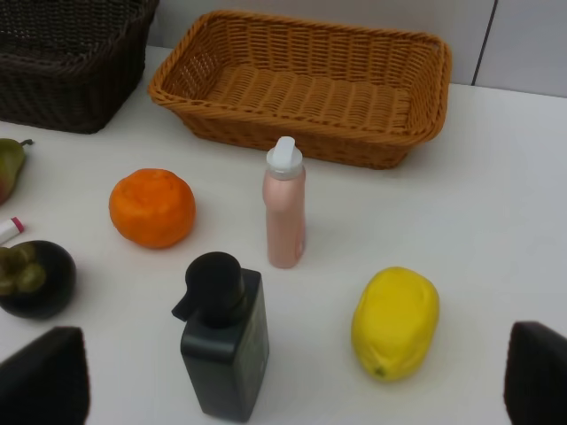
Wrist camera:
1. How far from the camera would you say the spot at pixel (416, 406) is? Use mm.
About 382mm.
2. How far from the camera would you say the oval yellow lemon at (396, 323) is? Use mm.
About 370mm.
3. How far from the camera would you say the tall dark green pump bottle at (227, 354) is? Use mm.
About 304mm.
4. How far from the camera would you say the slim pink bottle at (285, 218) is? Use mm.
About 421mm.
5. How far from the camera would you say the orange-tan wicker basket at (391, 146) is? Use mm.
About 503mm.
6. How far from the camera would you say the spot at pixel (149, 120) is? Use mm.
About 618mm.
